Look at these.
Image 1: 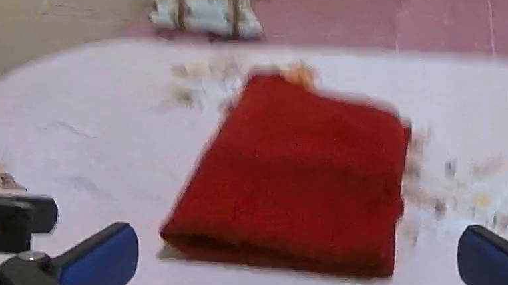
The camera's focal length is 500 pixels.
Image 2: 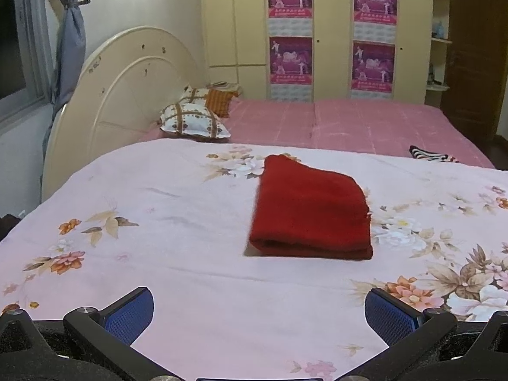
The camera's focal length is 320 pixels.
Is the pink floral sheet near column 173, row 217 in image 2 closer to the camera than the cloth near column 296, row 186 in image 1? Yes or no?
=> No.
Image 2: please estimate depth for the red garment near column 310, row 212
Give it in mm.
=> 573
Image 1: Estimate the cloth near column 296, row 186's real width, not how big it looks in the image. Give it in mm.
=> 206
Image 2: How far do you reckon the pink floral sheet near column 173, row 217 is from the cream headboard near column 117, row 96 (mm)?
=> 1170
